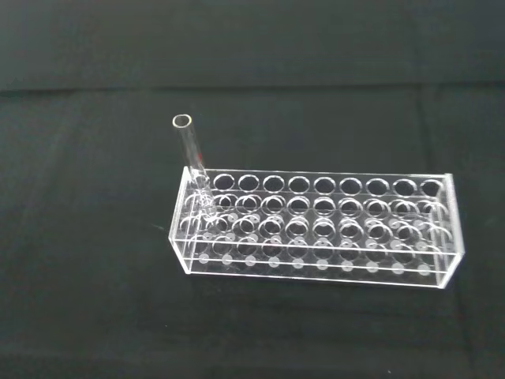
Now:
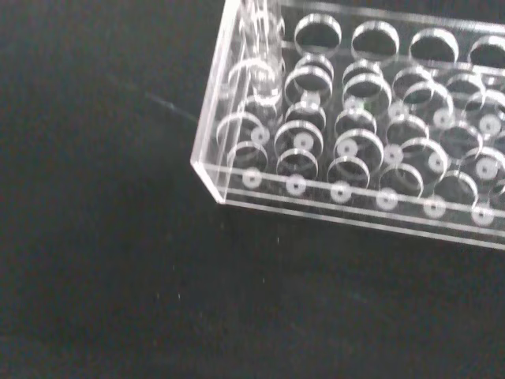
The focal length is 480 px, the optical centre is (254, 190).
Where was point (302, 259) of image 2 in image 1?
[232, 298]
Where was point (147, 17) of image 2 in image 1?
[148, 187]
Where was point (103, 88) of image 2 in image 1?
[124, 223]
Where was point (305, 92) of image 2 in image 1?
[230, 214]
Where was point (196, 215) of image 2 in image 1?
[175, 282]
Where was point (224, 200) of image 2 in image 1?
[190, 272]
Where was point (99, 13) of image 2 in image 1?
[122, 187]
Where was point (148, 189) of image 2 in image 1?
[148, 271]
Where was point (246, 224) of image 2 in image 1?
[202, 283]
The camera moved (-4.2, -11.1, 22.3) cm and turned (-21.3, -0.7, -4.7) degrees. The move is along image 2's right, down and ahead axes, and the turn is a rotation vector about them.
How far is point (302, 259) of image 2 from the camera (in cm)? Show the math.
Match in image 1: (232, 298)
Lens distortion: small
Corrected for the turn = (232, 298) rotated by (21.3, 0.7, 4.7) degrees = (237, 116)
Disparity in y = 116 - 259 = -143 px
Pixels from centre = 116 - 190 = -74 px
Depth = (focal length · move down - pixels from centre · move ahead) / disparity = (480 · (-11.1) - (-74) · 22.3) / (-143) = (-5328 - (-1650.2)) / (-143) = -3677.8 / (-143) = 25.7 cm
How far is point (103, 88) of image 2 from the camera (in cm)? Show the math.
Match in image 1: (124, 223)
Lens distortion: small
Corrected for the turn = (124, 223) rotated by (21.3, 0.7, 4.7) degrees = (129, 29)
Disparity in y = 29 - 88 = -59 px
Pixels from centre = 29 - 190 = -161 px
Depth = (focal length · move down - pixels from centre · move ahead) / disparity = (480 · (-11.1) - (-161) · 22.3) / (-59) = (-5328 - (-3590.3)) / (-59) = -1737.7 / (-59) = 29.5 cm
